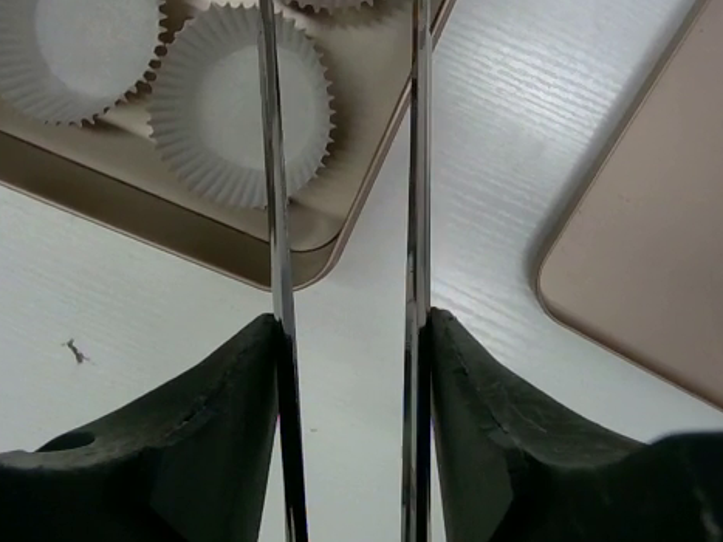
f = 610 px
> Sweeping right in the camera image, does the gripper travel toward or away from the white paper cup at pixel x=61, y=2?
Away from.
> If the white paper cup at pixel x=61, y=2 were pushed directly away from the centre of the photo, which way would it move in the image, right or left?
Left.
